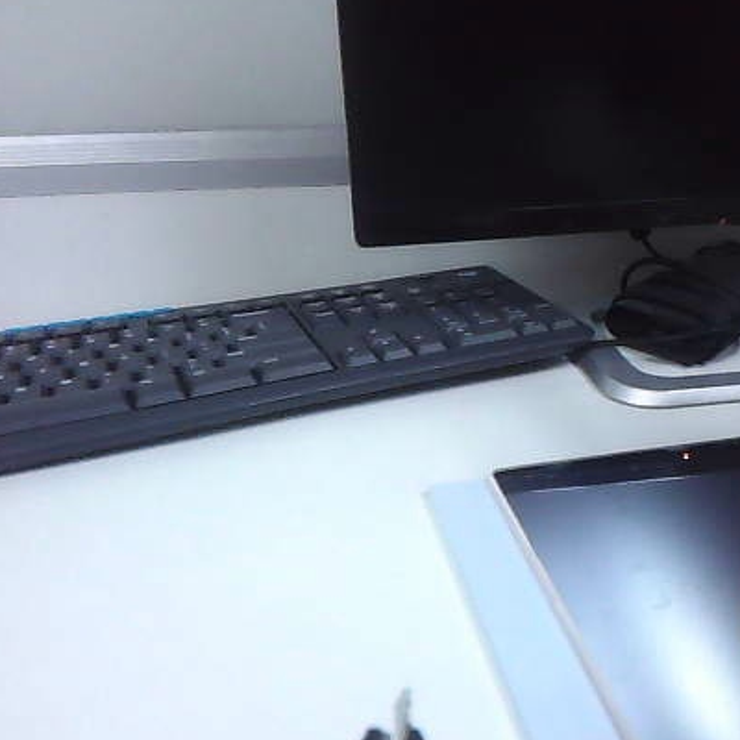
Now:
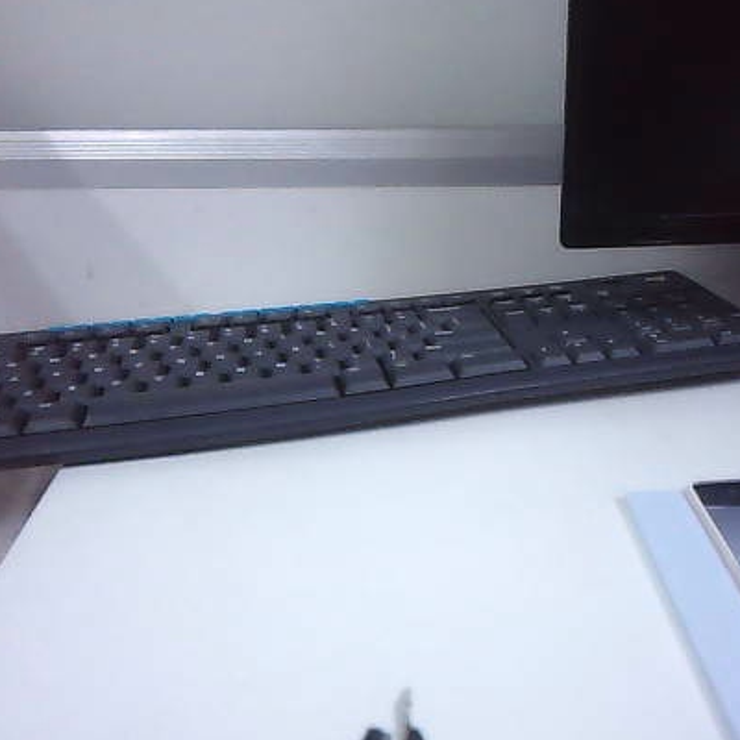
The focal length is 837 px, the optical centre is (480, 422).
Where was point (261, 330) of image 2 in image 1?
[47, 346]
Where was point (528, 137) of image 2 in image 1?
[318, 137]
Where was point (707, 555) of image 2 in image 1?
[506, 541]
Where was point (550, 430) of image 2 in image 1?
[360, 430]
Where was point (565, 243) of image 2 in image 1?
[361, 242]
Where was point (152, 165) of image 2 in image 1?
out of view
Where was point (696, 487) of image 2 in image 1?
[496, 474]
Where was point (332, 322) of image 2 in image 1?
[127, 334]
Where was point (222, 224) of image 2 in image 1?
[2, 236]
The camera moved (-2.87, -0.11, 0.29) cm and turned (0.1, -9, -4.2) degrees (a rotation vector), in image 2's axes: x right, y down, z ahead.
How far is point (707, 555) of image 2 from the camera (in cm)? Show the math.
Same point in image 1: (506, 541)
Lens distortion: small
With the camera's turn undone = (506, 541) rotated by (-0.1, 9, 4.2) degrees = (630, 551)
Shift in x = 630 - 707 = -77 px
Pixels from centre = 630 - 480 = 150 px
Depth = (focal length * move right - pixels from centre * move ahead) / shift = (837 * (-2.87) - 150 * 0.29) / (-77) = (-2402.19 - 43.5) / (-77) = -2445.69 / (-77) = 31.8 cm
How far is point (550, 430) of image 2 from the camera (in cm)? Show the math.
Same point in image 1: (360, 430)
Lens distortion: small
With the camera's turn undone = (360, 430) rotated by (-0.1, 9, 4.2) degrees = (492, 427)
Shift in x = 492 - 550 = -58 px
Pixels from centre = 492 - 480 = 12 px
Depth = (focal length * move right - pixels from centre * move ahead) / shift = (837 * (-2.87) - 12 * 0.29) / (-58) = (-2402.19 - 3.48) / (-58) = -2405.67 / (-58) = 41.5 cm
